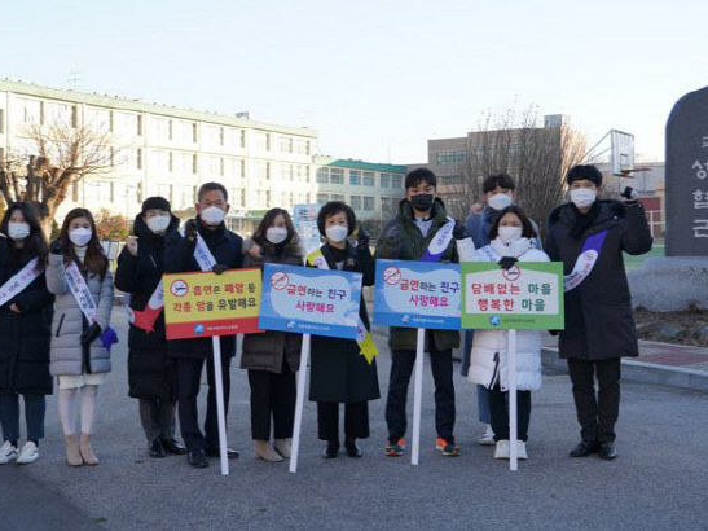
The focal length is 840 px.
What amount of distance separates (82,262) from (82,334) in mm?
524

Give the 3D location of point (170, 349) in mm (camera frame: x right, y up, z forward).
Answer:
(-1312, -596, 5947)

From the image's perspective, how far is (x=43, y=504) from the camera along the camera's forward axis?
4.87m

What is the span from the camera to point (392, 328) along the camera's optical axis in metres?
6.25

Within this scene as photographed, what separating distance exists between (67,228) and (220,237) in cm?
109

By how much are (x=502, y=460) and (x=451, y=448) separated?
0.37 meters

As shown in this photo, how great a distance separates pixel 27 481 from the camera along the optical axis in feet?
17.6

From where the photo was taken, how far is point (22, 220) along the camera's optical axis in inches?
232

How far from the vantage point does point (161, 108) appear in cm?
7487

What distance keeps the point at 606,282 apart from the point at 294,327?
7.39 ft

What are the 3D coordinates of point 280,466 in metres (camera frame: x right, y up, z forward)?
(-0.51, -1.40, 5.83)

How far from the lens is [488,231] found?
6495 millimetres

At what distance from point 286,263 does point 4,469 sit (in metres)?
2.42

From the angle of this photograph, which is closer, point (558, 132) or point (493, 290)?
point (493, 290)

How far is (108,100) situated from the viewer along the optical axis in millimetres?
70074

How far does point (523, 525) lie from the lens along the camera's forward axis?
179 inches

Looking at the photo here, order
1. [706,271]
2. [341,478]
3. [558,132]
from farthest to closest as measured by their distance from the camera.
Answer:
[558,132] → [706,271] → [341,478]

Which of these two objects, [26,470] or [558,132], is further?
[558,132]

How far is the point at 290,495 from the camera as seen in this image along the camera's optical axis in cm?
509

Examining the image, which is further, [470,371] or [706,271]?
[706,271]

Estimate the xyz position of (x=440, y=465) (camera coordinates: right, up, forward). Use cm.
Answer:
(60, -138, 583)

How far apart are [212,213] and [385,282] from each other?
1317 mm

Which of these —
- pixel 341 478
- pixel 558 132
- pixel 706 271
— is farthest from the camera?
pixel 558 132
